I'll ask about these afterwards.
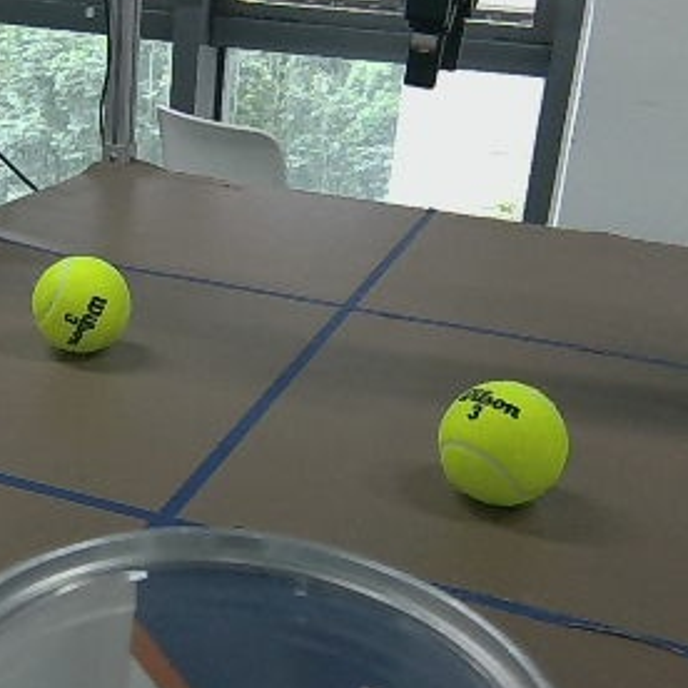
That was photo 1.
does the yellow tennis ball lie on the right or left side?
right

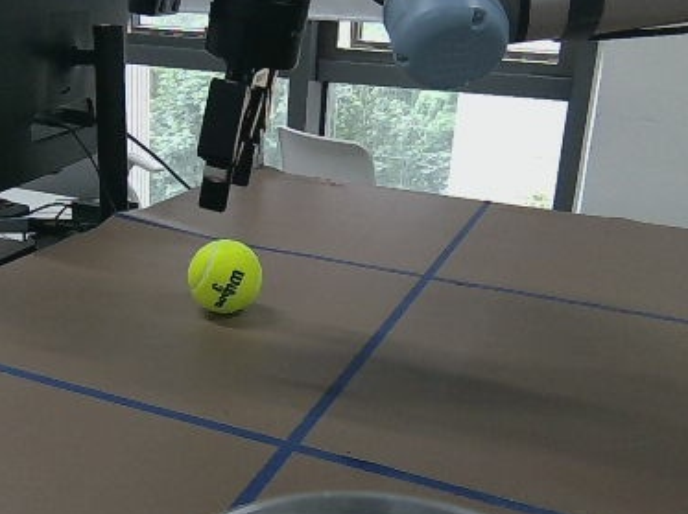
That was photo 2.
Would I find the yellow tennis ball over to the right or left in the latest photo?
left

